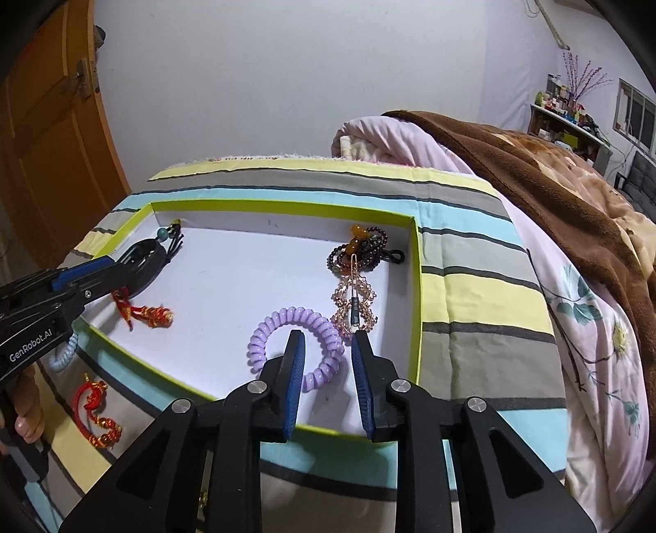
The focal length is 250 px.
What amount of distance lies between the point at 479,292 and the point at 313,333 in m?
0.122

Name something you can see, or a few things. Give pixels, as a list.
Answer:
- dark bead bracelet (361,246)
- lilac spiral hair tie (330,335)

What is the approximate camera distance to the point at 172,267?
0.195 metres

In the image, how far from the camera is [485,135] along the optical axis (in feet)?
1.450

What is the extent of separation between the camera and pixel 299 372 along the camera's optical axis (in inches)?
3.89

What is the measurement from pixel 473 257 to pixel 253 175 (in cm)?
28.1

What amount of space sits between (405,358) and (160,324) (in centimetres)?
16.6

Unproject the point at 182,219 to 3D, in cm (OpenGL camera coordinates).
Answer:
(-15.2, 5.9, -23.1)

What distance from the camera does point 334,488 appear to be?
0.089 meters

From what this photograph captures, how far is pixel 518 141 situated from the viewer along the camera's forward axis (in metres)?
0.525

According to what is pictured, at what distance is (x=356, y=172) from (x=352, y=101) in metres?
1.056

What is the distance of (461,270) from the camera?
175mm

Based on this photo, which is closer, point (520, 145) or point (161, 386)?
point (161, 386)

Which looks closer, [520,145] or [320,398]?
[320,398]

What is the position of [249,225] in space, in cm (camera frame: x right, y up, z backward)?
(-6.9, 4.5, -21.7)

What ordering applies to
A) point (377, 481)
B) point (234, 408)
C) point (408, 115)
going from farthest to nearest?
point (408, 115) > point (377, 481) > point (234, 408)

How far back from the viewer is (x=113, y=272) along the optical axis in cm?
14.0

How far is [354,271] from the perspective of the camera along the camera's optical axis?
6.70 inches
